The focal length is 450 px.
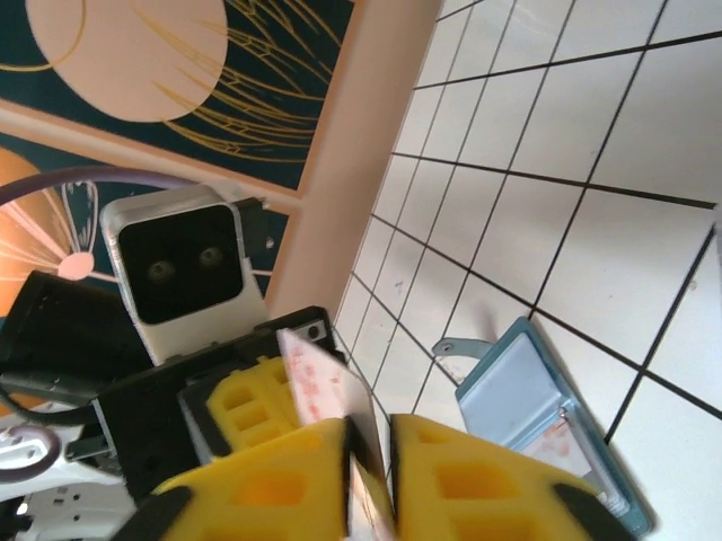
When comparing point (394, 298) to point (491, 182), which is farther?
point (394, 298)

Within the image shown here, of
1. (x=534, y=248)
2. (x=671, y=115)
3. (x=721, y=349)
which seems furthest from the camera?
(x=534, y=248)

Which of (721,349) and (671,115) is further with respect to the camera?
(671,115)

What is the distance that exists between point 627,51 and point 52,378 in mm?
418

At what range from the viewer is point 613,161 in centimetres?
31.3

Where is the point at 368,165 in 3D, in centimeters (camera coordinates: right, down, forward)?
(1.3, -19.0, 76.7)

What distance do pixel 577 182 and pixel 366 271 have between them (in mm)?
384

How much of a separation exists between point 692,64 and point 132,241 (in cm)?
33.3

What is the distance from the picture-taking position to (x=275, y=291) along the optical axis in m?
0.796

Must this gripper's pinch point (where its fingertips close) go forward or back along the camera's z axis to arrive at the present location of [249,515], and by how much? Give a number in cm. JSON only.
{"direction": "back", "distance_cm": 3.6}

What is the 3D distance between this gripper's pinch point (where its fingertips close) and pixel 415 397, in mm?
400

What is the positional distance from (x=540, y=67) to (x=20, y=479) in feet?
1.747

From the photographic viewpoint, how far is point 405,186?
0.624 metres

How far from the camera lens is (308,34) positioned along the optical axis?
68.7 centimetres

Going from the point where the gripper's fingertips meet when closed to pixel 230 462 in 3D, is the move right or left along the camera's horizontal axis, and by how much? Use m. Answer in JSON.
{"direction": "left", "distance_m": 0.023}

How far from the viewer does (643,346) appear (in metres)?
0.263

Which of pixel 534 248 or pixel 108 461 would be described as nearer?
pixel 108 461

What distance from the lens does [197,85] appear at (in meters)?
0.667

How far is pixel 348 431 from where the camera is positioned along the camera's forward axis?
0.302 ft

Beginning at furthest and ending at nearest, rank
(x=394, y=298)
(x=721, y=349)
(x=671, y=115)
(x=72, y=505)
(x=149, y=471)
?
1. (x=394, y=298)
2. (x=72, y=505)
3. (x=671, y=115)
4. (x=721, y=349)
5. (x=149, y=471)

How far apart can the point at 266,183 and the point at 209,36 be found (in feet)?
0.748

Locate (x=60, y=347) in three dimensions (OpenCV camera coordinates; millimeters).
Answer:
(-141, 34, 208)

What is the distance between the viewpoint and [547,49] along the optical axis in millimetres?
407

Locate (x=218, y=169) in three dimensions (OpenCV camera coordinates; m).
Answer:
(-0.227, -0.169, 0.710)

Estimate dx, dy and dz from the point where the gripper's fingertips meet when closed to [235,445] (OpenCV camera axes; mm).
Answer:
(-39, 16, 38)

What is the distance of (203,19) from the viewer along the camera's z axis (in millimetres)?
643

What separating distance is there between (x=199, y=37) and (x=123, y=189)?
25.2 cm
